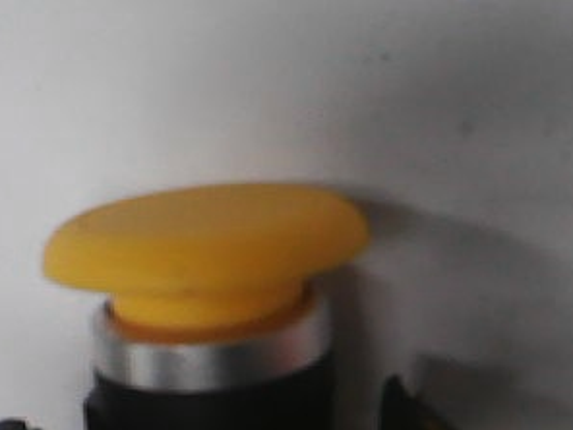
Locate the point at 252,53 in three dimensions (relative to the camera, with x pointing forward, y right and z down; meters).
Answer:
(0.124, -0.004, -0.021)

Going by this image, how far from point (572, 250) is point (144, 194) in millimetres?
56

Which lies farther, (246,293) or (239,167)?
(239,167)

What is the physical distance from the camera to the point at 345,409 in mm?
131

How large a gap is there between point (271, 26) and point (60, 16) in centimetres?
2.9

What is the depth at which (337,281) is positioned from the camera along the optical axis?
128 millimetres

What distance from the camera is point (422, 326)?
0.128 metres

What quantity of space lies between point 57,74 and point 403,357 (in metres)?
0.060

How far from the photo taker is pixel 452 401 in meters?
0.129

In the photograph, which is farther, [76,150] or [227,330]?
[76,150]

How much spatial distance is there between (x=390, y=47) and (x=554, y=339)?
4.3cm

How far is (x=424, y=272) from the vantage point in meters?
0.127

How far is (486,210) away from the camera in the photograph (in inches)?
4.91

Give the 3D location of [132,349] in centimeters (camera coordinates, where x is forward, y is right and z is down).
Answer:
(10.3, -1.7, 1.5)

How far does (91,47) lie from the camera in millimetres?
126

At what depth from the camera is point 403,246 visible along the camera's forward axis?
0.127 m

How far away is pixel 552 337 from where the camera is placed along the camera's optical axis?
0.127 metres

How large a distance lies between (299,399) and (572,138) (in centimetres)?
4.8

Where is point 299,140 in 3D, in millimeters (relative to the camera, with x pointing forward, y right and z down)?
(126, 2, -10)

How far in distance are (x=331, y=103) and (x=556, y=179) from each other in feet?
0.096
